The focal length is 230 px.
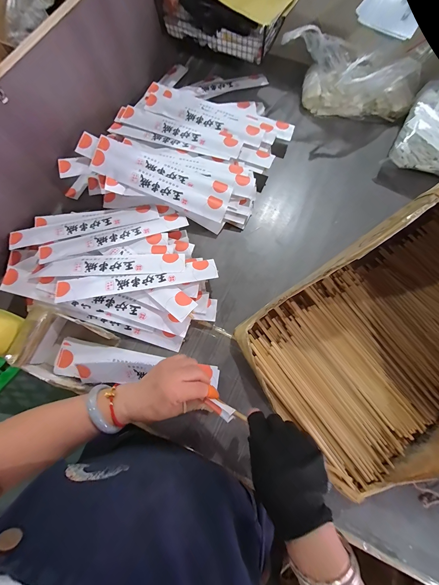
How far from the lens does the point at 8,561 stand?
159mm

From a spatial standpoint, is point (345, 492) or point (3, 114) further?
point (3, 114)

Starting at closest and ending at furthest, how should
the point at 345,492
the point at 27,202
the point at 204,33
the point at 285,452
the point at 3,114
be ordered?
the point at 285,452
the point at 345,492
the point at 3,114
the point at 27,202
the point at 204,33

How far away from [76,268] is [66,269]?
0.71 inches

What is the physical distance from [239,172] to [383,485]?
589mm

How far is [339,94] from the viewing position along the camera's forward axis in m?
0.54

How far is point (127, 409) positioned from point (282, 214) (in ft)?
1.54

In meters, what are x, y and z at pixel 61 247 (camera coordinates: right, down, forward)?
(-0.298, -0.085, 0.436)

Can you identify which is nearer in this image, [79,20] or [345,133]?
[79,20]

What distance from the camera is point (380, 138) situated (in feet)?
1.87

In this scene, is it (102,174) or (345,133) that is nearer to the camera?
(102,174)

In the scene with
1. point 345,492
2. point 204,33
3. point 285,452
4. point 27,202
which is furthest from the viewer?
point 204,33

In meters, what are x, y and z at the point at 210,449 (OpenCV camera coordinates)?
(-0.015, 0.263, 0.388)

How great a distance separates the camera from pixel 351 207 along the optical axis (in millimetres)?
502

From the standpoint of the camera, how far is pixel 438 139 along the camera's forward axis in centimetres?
47.7

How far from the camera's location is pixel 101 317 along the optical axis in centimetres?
42.5

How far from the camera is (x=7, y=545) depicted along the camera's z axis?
0.17 meters

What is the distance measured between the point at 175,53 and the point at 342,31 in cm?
42.3

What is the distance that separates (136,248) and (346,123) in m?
0.61

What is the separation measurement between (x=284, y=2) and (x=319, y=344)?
2.189 ft

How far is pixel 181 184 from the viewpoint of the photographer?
18.36 inches

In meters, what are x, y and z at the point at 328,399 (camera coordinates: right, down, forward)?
(0.178, 0.174, 0.377)

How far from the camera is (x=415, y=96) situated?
53.9 cm
